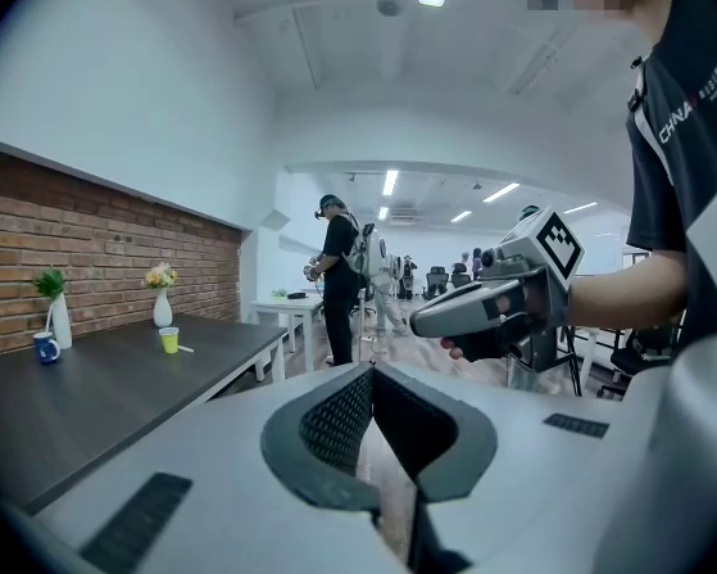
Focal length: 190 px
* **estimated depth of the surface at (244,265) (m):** 1.73
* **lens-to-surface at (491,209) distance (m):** 4.01
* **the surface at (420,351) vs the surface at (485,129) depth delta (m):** 1.01
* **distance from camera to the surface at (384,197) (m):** 4.31
